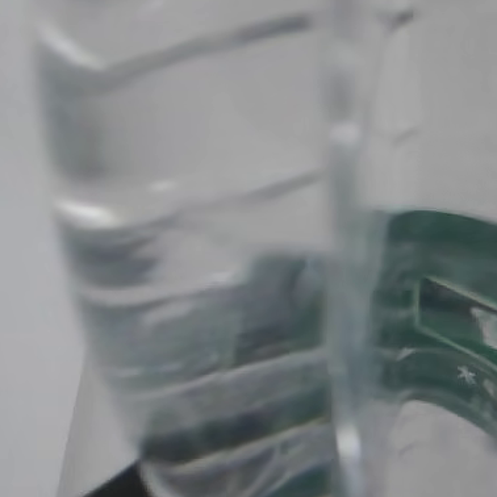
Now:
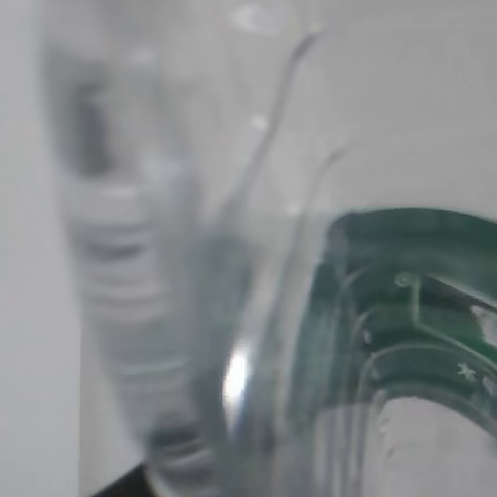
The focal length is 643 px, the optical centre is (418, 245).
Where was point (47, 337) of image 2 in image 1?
[61, 267]
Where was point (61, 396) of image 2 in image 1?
[62, 327]
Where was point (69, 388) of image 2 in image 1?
[71, 321]
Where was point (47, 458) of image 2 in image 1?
[39, 386]
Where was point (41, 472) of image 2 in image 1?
[30, 399]
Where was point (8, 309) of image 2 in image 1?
[29, 232]
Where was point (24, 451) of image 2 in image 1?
[18, 375]
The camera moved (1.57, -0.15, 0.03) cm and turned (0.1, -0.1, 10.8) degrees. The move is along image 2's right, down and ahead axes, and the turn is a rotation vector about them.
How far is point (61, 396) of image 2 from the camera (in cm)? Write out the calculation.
Match in image 1: (62, 327)
Lens distortion: small
Without the rotation = (62, 327) rotated by (-0.1, 0.1, -10.8) degrees = (85, 393)
Disparity in x = 85 - 61 = 24 px
Pixels from centre = 85 - 418 = -333 px
Depth = (focal length * move right - pixels from centre * move ahead) / disparity = (643 * 1.57 - (-333) * 0.03) / 24 = (1009.51 - (-9.99)) / 24 = 1019.5 / 24 = 42.5 cm
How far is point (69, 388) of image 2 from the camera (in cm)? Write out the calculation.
Match in image 1: (71, 321)
Lens distortion: small
Without the rotation = (71, 321) rotated by (-0.1, 0.1, -10.8) degrees = (93, 386)
Disparity in x = 93 - 69 = 24 px
Pixels from centre = 93 - 418 = -325 px
Depth = (focal length * move right - pixels from centre * move ahead) / disparity = (643 * 1.57 - (-325) * 0.03) / 24 = (1009.51 - (-9.75)) / 24 = 1019.26 / 24 = 42.5 cm
